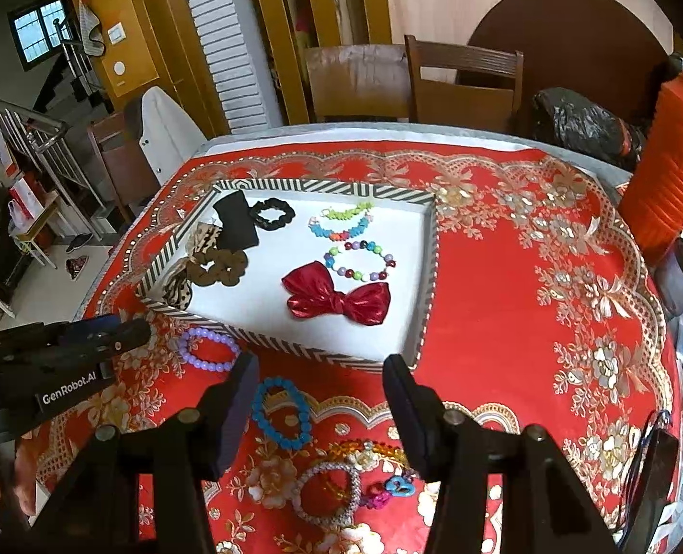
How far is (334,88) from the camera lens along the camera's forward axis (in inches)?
34.15

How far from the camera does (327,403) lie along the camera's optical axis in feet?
0.793

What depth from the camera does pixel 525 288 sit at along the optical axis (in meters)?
0.292

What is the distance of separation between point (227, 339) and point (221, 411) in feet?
0.728

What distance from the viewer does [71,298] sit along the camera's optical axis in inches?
54.91

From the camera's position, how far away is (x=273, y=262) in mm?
346

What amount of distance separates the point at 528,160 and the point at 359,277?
0.429 meters

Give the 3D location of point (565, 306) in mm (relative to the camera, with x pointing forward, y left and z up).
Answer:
(271, -266, -33)

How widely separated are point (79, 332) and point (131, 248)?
0.330 metres

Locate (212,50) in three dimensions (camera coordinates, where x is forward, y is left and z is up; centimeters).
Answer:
(79.4, 46.8, 87.8)

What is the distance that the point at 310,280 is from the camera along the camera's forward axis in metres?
0.298

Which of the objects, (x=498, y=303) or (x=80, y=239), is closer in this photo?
(x=498, y=303)

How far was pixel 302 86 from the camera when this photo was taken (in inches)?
36.57

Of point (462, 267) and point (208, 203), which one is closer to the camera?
point (462, 267)

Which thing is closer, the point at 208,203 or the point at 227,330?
the point at 227,330

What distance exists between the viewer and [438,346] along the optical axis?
266 mm

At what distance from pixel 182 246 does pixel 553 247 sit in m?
0.516

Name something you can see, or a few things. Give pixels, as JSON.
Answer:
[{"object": "blue bead bracelet", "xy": [282, 412]}, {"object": "purple bead bracelet", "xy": [209, 349]}, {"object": "striped tray", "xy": [283, 340]}, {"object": "silver bracelet", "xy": [329, 493]}, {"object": "orange crate", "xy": [666, 172]}]
